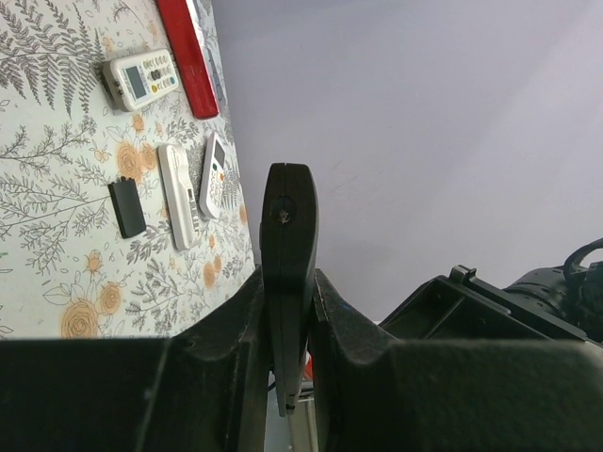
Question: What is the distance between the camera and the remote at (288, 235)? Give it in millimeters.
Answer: 84 millimeters.

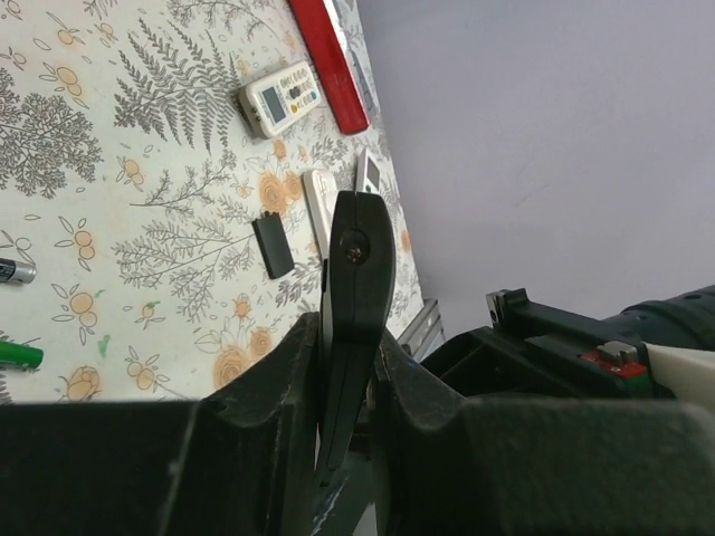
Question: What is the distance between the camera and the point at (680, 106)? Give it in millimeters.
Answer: 605 millimeters.

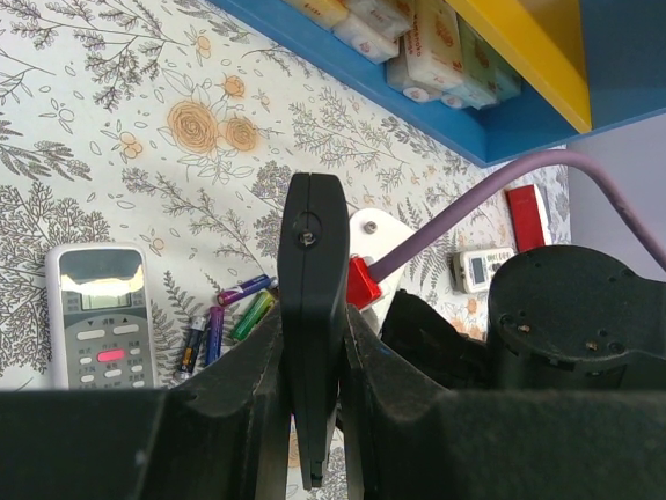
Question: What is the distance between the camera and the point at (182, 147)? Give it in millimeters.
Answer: 320 millimeters.

